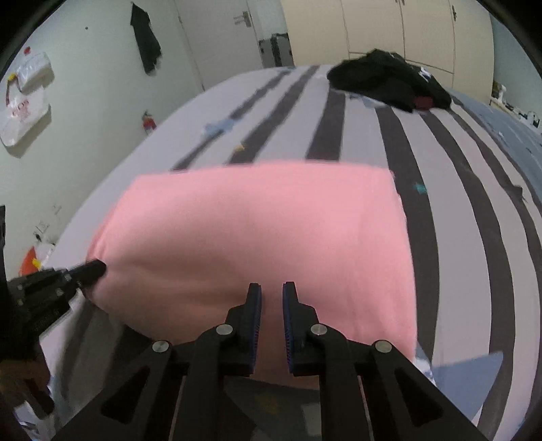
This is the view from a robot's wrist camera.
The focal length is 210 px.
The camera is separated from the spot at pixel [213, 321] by 123 mm.
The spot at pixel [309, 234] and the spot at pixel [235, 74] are 2339 mm apart.
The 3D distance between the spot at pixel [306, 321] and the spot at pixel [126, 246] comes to 174 mm.
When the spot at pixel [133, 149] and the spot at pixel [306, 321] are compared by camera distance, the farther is the spot at pixel [133, 149].
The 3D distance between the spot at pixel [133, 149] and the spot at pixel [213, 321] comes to 1973 mm.
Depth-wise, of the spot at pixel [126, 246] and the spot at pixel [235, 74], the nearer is the spot at pixel [126, 246].
